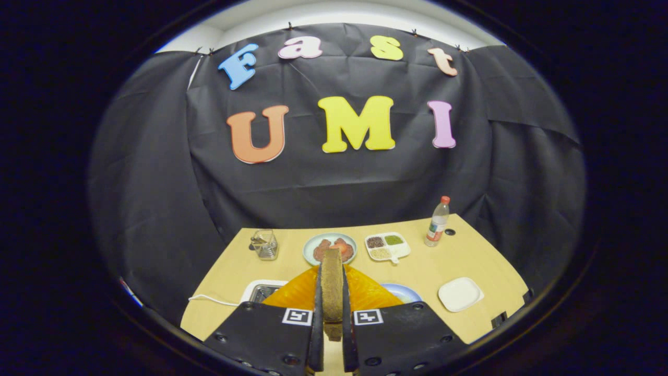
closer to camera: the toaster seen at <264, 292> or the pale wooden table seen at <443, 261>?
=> toaster
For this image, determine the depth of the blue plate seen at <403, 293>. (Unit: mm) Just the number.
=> 368
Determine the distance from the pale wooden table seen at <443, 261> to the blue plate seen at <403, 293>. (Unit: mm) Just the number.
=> 233
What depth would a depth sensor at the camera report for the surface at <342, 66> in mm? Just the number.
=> 608
